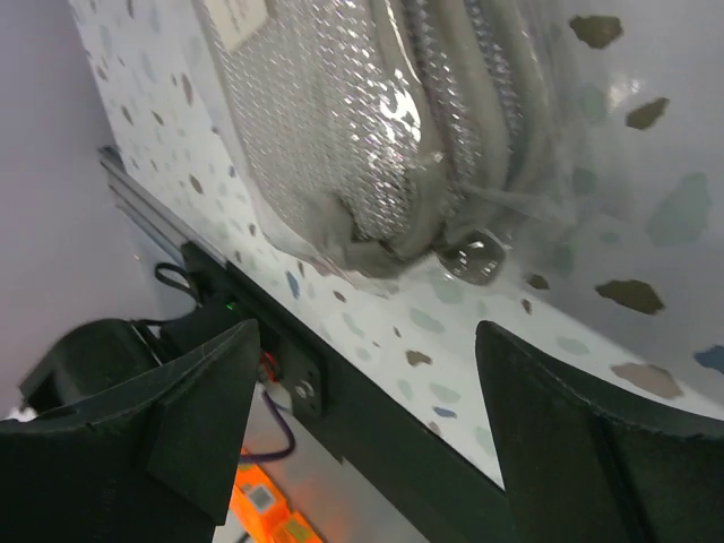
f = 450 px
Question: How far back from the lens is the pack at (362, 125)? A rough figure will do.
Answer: 11 cm

